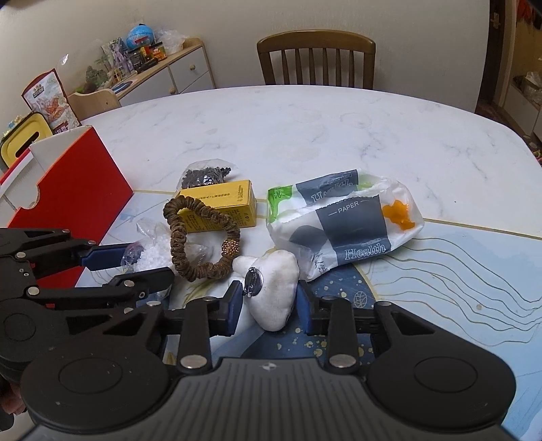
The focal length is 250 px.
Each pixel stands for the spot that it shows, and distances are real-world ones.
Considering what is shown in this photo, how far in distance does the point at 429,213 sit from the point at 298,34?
0.90m

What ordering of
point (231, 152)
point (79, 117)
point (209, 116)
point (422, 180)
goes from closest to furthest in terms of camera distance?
point (422, 180) → point (231, 152) → point (209, 116) → point (79, 117)

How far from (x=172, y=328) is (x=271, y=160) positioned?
23.7cm

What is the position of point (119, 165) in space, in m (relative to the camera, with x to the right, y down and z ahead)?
(-0.248, -0.101, 0.355)

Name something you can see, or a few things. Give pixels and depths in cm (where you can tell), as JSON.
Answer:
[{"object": "brown scrunchie", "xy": [200, 238]}, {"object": "blue patterned mat", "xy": [440, 270], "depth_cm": 16.8}, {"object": "white plush cushion", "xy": [275, 294], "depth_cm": 12.9}, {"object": "tissue packet", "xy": [346, 221], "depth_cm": 17.3}, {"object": "yellow box", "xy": [219, 204], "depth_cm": 21.0}]

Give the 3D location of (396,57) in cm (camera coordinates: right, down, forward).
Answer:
(52.8, -70.4, 76.8)

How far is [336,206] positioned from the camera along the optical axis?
0.17 meters

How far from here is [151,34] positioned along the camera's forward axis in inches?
32.18

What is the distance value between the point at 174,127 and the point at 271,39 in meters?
0.68

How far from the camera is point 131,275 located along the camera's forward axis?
0.14 meters

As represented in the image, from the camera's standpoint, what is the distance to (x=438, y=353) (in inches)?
2.02

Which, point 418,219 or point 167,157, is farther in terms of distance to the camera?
point 167,157

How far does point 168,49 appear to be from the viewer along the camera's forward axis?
0.84 metres

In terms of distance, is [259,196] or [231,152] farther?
[231,152]

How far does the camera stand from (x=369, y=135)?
0.29 m

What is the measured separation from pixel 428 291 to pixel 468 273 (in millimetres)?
46

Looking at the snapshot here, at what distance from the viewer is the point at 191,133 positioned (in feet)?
1.19

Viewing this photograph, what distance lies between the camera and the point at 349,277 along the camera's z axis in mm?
183
